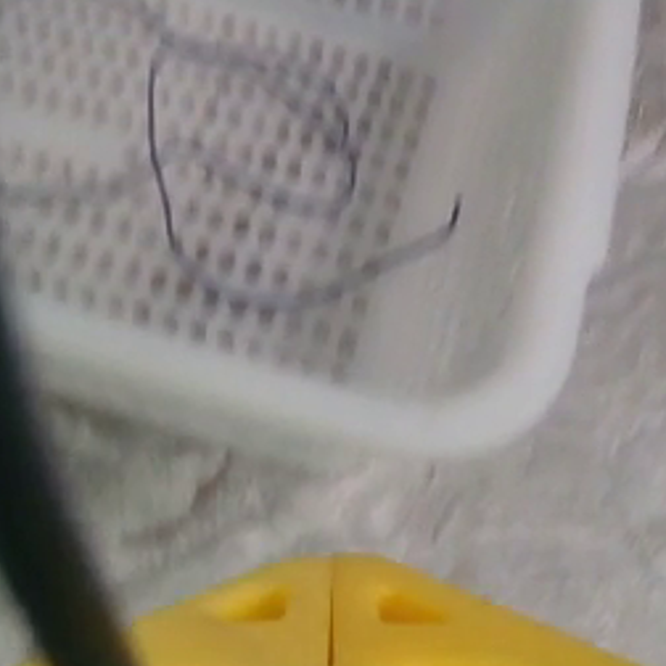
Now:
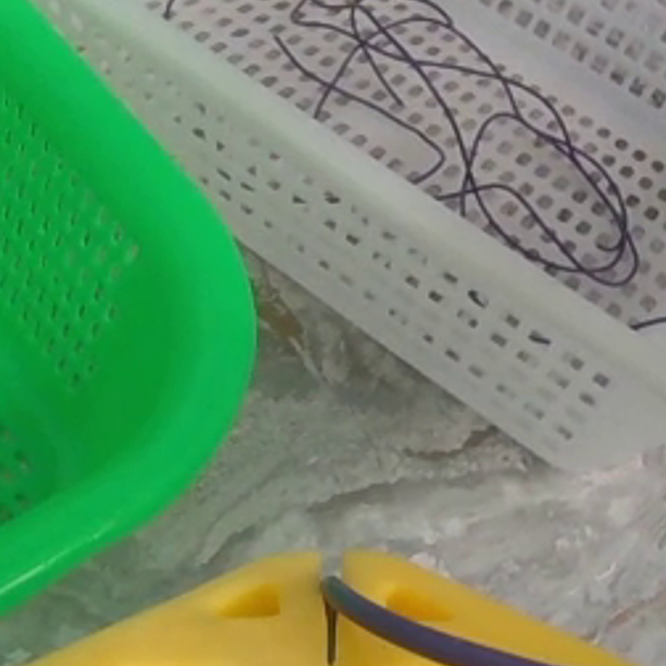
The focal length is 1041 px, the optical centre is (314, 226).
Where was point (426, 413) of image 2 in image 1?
[140, 479]
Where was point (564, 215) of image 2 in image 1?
[269, 162]
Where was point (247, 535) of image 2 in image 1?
out of view
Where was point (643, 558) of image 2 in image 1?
[421, 555]
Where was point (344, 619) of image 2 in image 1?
on the gripper
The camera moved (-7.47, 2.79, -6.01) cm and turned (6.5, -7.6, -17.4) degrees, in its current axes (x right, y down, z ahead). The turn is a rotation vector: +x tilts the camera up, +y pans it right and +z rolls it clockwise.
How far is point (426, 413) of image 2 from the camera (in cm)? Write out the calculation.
Same point in image 1: (140, 479)
Lens distortion: small
Corrected for the turn = (140, 479) rotated by (-6.5, 7.6, 17.4) degrees = (188, 556)
Disparity in x = 188 − 426 = -238 px
Pixels from centre = 188 − 314 = -126 px
Depth = (focal length × move right − pixels from centre × move ahead) ÷ disparity = (1041 × (-7.47) − (-126) × (-6.01)) ÷ (-238) = (-7776.27 − 757.26) ÷ (-238) = -8533.53 ÷ (-238) = 35.9 cm
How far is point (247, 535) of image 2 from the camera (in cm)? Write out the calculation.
Same point in image 1: out of view, so can't triangulate
Estimated depth ≈ 31.6 cm
